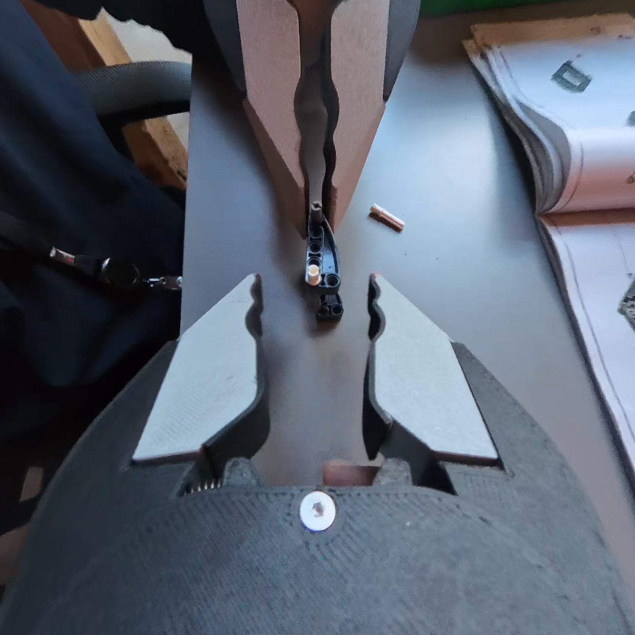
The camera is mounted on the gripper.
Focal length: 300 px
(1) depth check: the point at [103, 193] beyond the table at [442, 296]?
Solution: Yes.
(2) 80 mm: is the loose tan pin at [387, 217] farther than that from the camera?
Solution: Yes.
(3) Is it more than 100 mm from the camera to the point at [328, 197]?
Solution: Yes.
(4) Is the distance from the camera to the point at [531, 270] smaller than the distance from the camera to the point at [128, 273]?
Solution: Yes.
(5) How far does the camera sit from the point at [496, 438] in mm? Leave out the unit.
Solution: 67
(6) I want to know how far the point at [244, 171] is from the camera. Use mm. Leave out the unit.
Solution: 209
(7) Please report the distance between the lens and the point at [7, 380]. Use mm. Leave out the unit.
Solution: 203
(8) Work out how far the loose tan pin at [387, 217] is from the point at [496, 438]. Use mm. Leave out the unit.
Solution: 149
